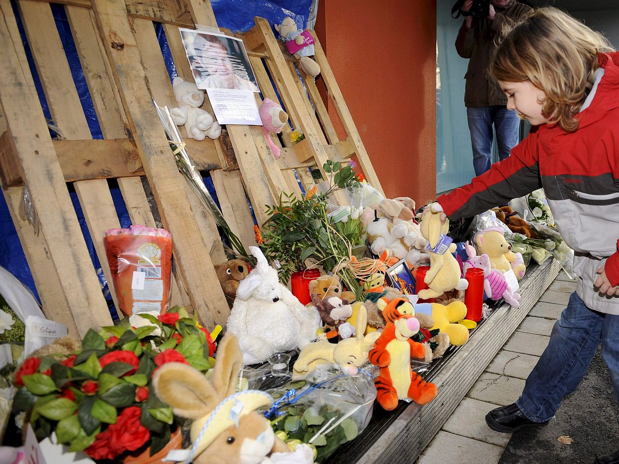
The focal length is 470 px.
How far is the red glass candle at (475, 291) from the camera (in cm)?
259.0
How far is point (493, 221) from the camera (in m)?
3.377
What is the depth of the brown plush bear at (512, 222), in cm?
399.2
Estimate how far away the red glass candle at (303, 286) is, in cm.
243.8
